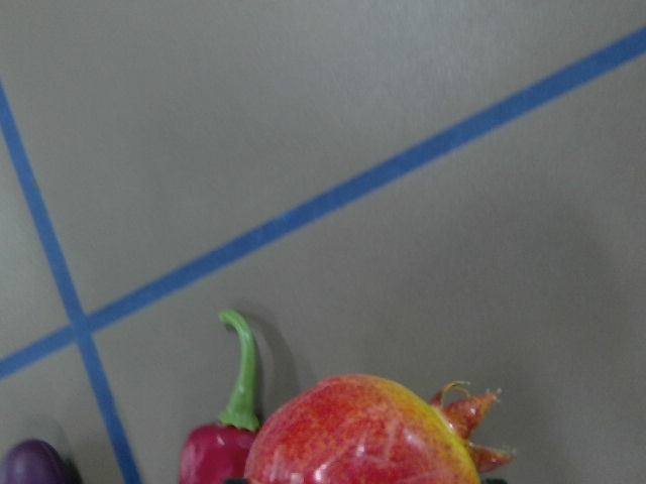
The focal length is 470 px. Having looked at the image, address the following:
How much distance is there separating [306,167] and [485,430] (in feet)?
0.447

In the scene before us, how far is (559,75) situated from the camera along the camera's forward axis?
0.635 ft

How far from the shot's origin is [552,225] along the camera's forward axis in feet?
0.624

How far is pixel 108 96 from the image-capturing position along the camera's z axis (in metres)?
0.245

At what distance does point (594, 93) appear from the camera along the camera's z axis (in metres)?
0.190

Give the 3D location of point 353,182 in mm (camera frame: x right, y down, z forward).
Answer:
(14, -26, 211)

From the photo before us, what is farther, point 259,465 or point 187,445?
point 187,445

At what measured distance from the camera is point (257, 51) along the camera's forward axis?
0.227 metres

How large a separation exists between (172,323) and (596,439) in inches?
7.45

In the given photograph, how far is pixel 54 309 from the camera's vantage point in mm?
243

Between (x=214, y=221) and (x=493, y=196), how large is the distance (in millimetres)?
128

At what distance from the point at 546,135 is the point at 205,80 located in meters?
0.161

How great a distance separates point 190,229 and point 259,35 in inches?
3.96

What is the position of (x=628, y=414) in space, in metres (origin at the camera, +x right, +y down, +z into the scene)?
(0.118, 0.067, 0.179)

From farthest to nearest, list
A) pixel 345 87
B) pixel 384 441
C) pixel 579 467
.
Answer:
pixel 345 87
pixel 579 467
pixel 384 441

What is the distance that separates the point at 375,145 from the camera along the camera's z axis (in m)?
0.210

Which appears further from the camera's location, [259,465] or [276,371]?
[276,371]

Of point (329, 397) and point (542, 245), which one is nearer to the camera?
point (329, 397)

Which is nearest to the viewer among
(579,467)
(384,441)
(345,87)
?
(384,441)

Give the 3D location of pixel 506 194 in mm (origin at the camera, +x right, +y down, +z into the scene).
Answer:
(77, -19, 195)

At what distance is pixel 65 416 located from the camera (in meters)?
0.237

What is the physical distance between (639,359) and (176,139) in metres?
0.225

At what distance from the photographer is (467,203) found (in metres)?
0.199
